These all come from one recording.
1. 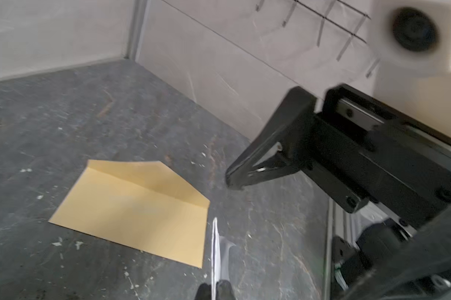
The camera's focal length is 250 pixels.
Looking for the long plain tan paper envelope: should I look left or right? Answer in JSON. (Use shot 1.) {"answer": "left"}
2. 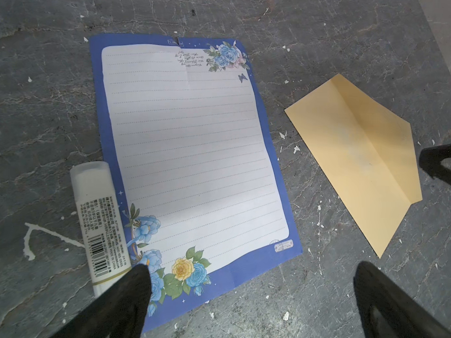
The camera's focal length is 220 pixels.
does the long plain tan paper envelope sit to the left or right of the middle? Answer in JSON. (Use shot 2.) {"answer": "right"}
